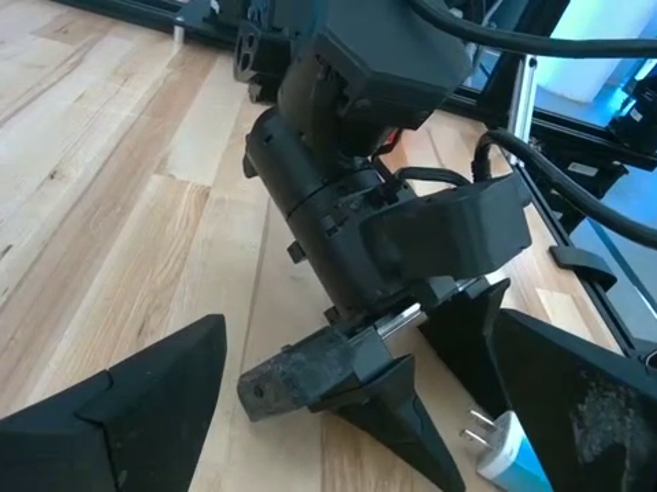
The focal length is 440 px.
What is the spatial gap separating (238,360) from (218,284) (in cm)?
5.4

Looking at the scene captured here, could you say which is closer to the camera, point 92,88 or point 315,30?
point 315,30

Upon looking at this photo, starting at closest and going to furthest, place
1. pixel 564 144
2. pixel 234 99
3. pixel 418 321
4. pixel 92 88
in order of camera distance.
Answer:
1. pixel 418 321
2. pixel 92 88
3. pixel 234 99
4. pixel 564 144

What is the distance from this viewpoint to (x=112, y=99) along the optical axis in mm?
391

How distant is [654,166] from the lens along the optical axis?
2.124 feet

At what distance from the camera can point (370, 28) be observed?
15.9 cm

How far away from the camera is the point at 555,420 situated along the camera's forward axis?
0.083m

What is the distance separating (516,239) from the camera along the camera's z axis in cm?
18.1

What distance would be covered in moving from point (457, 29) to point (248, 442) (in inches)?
7.60

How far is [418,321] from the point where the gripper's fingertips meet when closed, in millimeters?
174

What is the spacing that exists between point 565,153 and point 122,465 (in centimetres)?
70.1

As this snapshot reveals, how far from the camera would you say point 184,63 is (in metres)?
0.491

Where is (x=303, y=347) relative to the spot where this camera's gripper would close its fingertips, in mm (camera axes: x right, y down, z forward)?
(-19, 20, 65)

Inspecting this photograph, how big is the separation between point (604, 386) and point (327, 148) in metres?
0.148

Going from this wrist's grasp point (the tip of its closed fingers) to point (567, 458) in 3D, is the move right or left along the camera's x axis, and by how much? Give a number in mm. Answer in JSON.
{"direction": "right", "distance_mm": 35}

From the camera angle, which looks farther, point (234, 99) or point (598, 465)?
point (234, 99)

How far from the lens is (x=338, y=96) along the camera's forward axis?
173 mm

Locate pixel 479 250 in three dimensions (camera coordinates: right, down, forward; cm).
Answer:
(5.7, 0.2, 16.9)

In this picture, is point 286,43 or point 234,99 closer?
point 286,43

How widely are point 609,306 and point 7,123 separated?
49.3 centimetres

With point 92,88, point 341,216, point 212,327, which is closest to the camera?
point 212,327

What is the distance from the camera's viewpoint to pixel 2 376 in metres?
0.191

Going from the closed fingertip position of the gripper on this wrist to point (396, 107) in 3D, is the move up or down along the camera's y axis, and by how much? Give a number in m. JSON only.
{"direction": "up", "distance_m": 0.074}

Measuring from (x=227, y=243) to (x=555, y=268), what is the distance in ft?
0.920

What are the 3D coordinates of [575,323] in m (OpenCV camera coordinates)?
(0.187, 0.059, 0.336)

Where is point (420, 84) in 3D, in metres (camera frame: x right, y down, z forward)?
(0.034, -0.059, 0.162)

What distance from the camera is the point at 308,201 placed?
217mm
